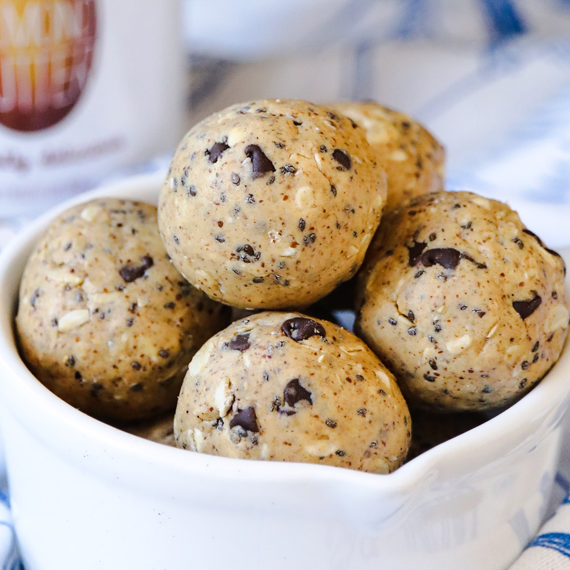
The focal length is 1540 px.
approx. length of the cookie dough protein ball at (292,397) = 3.6 cm
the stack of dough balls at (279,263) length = 9.0 cm
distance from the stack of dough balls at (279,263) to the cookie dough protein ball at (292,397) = 2.2 cm
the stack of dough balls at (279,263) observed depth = 24.9 cm
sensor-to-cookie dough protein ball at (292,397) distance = 24.2 cm
